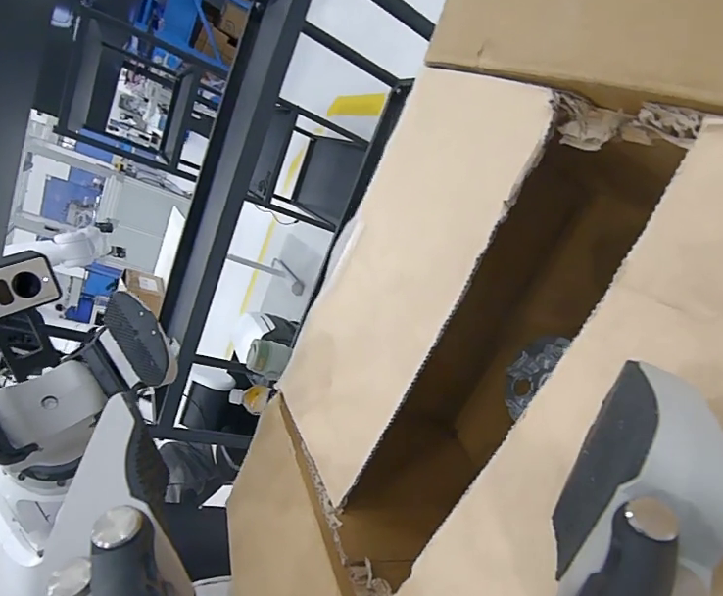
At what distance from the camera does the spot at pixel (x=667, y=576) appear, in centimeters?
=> 6.1 cm
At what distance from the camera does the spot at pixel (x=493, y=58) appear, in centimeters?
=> 22.3 cm
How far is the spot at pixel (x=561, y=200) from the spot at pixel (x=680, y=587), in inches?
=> 12.5 in
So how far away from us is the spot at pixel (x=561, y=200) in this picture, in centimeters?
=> 34.5 cm
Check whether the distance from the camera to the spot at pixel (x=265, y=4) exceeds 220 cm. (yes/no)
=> No
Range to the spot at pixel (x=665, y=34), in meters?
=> 0.146 m
